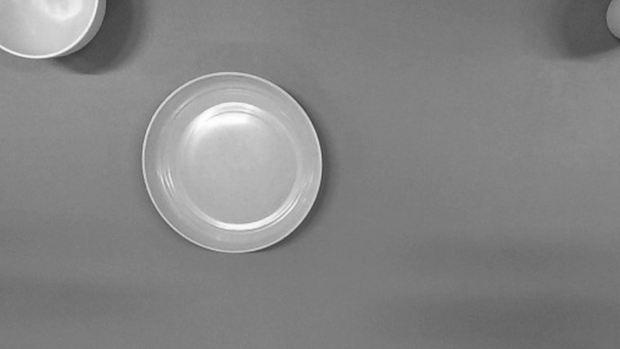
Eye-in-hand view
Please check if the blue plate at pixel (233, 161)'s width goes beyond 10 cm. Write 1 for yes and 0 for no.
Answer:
1
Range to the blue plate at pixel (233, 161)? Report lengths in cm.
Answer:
~54.1 cm.
